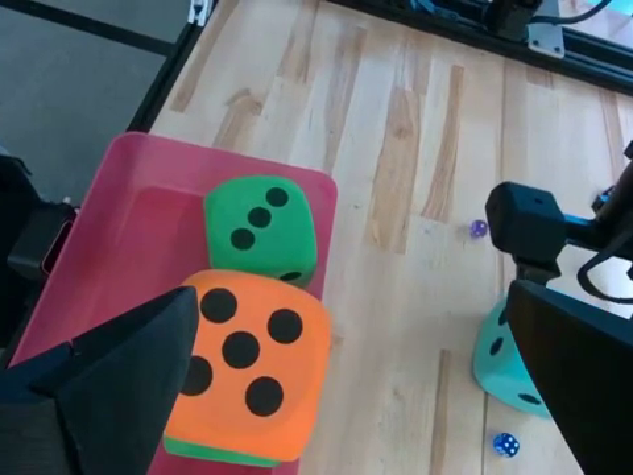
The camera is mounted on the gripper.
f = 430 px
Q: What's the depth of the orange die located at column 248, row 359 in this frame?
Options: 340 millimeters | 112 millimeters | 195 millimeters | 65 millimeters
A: 195 millimeters
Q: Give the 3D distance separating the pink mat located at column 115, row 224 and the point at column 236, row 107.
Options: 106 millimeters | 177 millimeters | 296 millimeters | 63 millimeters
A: 177 millimeters
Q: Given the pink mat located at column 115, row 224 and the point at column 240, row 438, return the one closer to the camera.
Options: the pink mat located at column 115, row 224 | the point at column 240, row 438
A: the point at column 240, row 438
